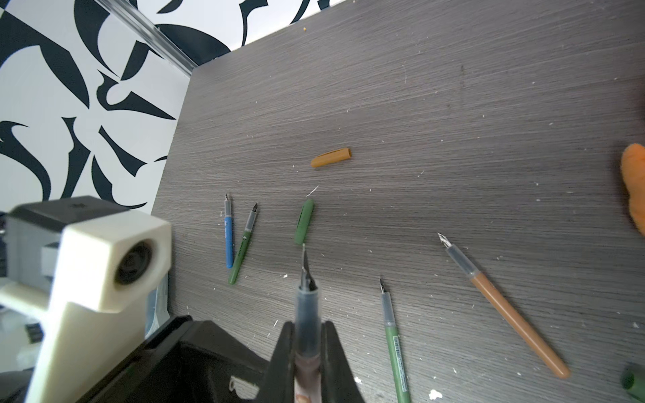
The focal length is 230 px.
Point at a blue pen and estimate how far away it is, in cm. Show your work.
Position in the image: (227, 202)
Edges: (226, 194), (230, 267)
Apparent size = √((230 − 226)² + (267 − 194)²) = 73 px
Actual size ≈ 12.3 cm
Depth = focal length × actual size / apparent size = 230 × 12.3 / 73 = 38.8 cm
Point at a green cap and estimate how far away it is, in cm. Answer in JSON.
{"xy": [307, 209], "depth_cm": 31.3}
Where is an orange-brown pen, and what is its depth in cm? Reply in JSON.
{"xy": [514, 318], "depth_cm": 18.5}
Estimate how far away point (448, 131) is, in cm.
25.7
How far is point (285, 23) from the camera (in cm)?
49.6
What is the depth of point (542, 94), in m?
0.224
